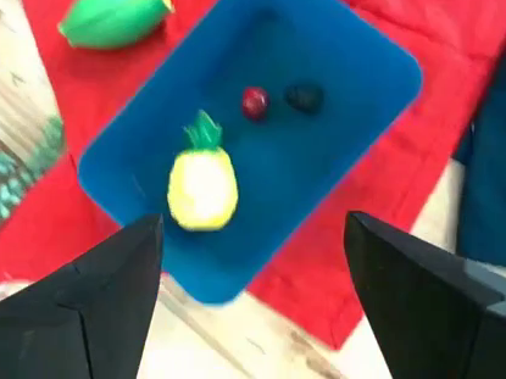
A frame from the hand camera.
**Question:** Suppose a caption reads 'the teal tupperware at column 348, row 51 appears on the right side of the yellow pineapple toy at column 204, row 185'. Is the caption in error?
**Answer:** no

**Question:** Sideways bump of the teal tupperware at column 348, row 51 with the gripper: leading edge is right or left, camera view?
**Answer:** right

